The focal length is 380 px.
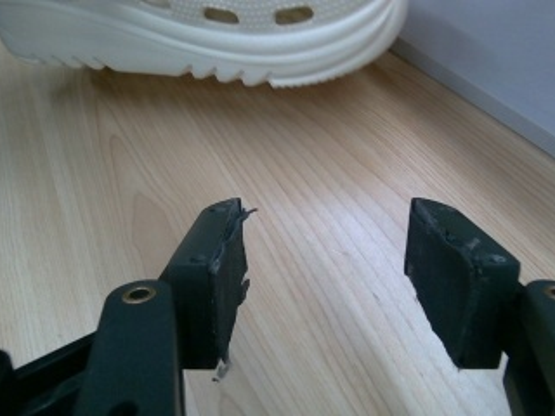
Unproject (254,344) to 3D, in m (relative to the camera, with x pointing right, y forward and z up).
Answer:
(-0.011, 0.174, -0.063)

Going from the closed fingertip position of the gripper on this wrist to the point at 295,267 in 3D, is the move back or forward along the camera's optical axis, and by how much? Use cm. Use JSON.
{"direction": "forward", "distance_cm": 7.6}

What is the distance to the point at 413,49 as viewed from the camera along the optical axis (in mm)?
234

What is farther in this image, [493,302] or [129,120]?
[129,120]

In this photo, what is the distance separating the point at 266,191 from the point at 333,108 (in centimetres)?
7.1

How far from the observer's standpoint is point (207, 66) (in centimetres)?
21.3

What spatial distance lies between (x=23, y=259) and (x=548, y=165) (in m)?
0.296

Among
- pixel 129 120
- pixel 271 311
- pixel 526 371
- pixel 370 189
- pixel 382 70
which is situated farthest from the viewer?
pixel 129 120

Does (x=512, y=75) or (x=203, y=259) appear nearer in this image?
(x=203, y=259)

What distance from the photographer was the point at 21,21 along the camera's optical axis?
0.234 m

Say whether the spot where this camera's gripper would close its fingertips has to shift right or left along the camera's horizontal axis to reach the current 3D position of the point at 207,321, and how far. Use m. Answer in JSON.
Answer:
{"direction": "left", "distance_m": 0.028}

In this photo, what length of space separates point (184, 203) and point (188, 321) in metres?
0.155

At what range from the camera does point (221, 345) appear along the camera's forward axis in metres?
0.076

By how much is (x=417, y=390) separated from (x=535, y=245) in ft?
0.283

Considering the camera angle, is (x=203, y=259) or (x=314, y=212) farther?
(x=314, y=212)

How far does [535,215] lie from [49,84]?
1.160 feet

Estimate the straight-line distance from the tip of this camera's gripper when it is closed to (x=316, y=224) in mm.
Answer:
86

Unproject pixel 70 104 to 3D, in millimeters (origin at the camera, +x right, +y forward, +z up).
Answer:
(-157, 293, 79)

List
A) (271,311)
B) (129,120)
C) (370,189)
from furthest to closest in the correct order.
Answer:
(129,120) → (370,189) → (271,311)

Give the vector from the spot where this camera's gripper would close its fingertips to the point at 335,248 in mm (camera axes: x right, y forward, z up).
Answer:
(15, 76, -14)

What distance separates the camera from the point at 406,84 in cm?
23.2

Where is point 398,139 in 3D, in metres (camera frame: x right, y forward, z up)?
(0.069, 0.213, 0.039)

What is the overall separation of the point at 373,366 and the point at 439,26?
0.213 meters

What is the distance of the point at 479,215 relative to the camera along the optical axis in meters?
0.180

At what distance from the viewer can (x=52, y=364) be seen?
0.065 meters

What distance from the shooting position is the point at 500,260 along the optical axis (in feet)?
0.226

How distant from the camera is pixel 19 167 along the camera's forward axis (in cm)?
26.9
